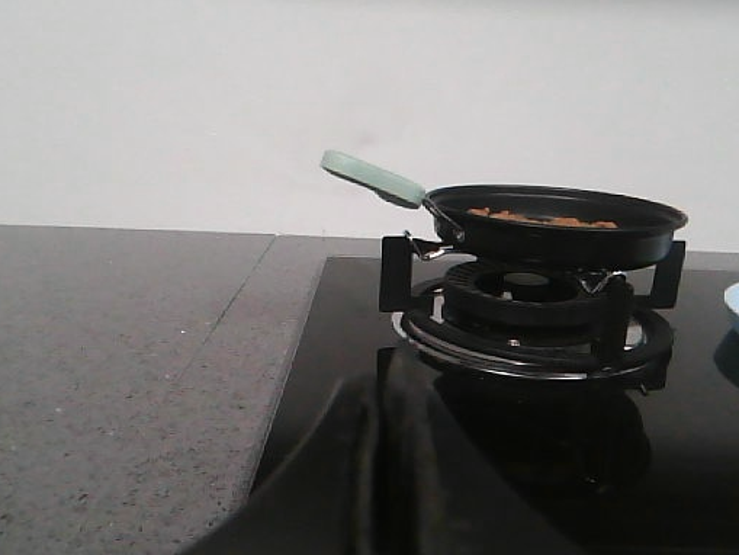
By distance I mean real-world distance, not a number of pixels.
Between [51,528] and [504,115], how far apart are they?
564 mm

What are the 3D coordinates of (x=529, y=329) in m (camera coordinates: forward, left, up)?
(0.428, -0.097, -0.031)

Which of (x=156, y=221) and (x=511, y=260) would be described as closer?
(x=511, y=260)

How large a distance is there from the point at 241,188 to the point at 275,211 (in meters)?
0.041

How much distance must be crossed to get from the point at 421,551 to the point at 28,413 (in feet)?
1.114

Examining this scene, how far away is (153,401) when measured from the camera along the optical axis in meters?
0.378

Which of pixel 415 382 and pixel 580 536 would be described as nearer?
pixel 415 382

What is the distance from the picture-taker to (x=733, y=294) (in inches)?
19.75

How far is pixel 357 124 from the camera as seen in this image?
2.344ft

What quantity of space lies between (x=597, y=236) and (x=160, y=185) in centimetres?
49.3

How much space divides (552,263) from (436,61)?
14.22 inches

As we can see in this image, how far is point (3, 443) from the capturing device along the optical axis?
0.335 metres

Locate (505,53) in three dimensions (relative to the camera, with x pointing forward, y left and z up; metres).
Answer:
(0.690, -0.133, 0.219)

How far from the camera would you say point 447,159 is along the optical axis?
72.4 centimetres

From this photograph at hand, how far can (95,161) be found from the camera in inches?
28.77

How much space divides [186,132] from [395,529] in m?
0.675

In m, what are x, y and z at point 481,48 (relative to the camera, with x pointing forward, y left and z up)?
(0.688, -0.109, 0.223)

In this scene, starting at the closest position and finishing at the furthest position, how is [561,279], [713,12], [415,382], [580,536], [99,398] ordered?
[415,382]
[580,536]
[99,398]
[561,279]
[713,12]

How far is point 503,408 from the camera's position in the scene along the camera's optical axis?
0.373m

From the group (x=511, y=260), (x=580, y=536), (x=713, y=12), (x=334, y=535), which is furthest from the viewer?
(x=713, y=12)

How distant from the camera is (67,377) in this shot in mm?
405

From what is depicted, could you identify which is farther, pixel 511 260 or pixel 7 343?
pixel 7 343

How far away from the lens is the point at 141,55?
0.696 metres
